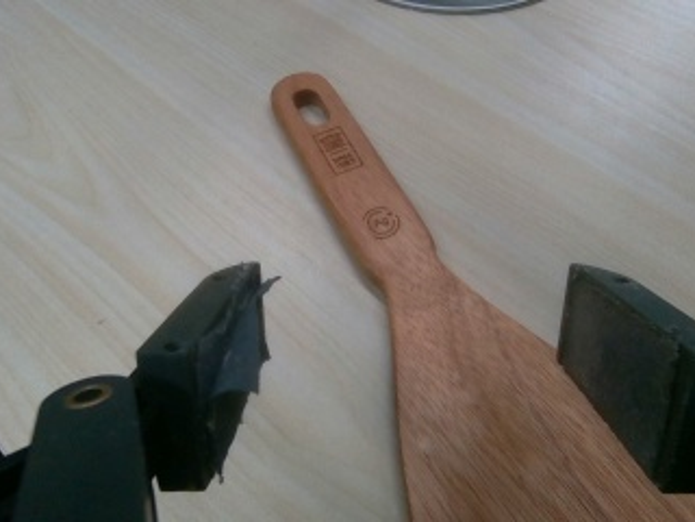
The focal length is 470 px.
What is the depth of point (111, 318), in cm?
14.3
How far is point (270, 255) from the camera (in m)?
0.154
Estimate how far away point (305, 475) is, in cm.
12.3
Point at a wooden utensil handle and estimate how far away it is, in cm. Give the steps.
Location: (376, 218)
Edges: (321, 196), (380, 159)
Apparent span = √((380 − 321)² + (196 − 159)²) = 70 px
Actual span ≈ 2.5 cm
Distance = focal length × actual span / apparent span = 470 × 2.5 / 70 = 16.8 cm
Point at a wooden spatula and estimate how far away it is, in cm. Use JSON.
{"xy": [513, 455], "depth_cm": 12.0}
